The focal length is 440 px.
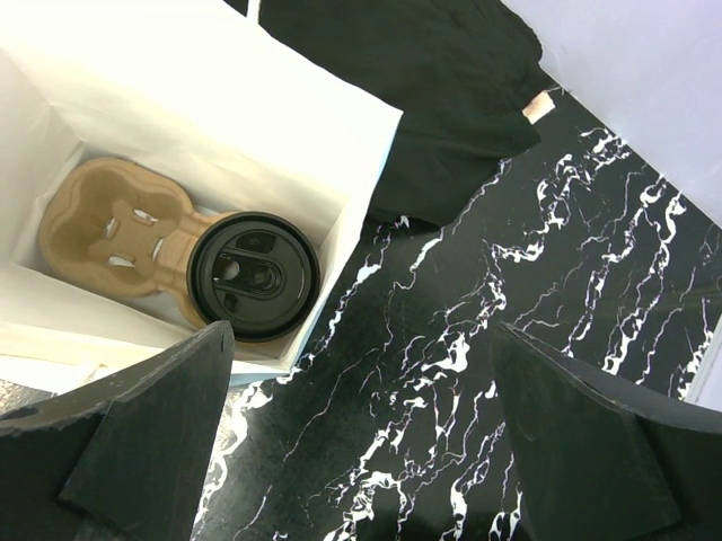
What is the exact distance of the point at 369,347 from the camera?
0.43 meters

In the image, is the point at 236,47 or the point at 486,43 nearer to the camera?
the point at 236,47

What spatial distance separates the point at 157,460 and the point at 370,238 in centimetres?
36.7

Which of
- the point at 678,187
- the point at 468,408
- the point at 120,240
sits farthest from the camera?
the point at 678,187

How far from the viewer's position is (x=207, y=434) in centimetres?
12.4

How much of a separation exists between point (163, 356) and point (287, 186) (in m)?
0.21

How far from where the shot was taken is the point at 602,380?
0.09m

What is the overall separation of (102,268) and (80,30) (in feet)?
0.67

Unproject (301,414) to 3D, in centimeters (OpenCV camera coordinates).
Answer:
(-5.8, 12.7, 40.5)

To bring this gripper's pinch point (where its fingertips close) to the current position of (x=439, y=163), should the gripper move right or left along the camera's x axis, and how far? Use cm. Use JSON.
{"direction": "right", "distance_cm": 7.1}

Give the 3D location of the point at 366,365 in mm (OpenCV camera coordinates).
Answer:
(0, 87, 426)

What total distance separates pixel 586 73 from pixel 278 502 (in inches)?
22.12

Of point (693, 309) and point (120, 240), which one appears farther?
point (693, 309)

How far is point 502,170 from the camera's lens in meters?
0.50

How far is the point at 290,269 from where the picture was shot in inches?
11.88

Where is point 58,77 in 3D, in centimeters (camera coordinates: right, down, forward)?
(-18.1, -11.7, 25.7)

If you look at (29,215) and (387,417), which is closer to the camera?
(29,215)

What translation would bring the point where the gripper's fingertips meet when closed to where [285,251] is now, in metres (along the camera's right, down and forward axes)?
(-0.053, -0.035, 0.154)

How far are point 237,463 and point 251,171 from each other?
0.828 feet

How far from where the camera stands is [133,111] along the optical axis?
279 millimetres

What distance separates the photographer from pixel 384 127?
0.18m

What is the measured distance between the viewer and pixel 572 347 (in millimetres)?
482

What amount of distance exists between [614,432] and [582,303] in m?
0.47

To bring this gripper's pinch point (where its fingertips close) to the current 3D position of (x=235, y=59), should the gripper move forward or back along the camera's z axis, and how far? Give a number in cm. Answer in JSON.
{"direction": "forward", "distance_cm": 4.2}

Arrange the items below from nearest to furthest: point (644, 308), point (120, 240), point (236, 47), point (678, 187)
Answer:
point (236, 47), point (120, 240), point (644, 308), point (678, 187)

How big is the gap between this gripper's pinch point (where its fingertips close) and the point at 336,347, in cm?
27.9

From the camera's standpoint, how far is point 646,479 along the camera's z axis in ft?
0.22
